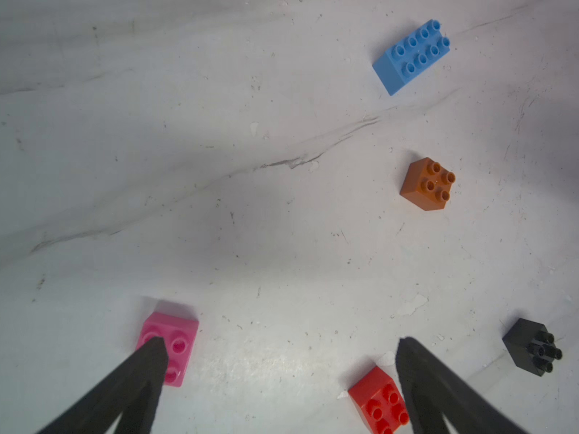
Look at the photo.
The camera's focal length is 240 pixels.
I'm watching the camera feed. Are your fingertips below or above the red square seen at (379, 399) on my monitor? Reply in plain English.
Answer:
The fingertips appear above the red square seen at (379, 399) in the image.
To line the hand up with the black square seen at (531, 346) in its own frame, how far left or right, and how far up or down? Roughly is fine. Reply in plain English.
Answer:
Shift 22 cm right and 11 cm down.
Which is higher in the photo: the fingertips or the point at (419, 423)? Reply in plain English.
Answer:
The fingertips are higher in the photo.
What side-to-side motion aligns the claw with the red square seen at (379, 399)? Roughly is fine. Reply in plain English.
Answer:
It's 7 cm right.
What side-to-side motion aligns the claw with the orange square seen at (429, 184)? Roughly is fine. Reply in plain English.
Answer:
It's 12 cm right.
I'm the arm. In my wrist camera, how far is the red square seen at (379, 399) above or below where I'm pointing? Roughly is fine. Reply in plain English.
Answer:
11 cm down in the tool frame.
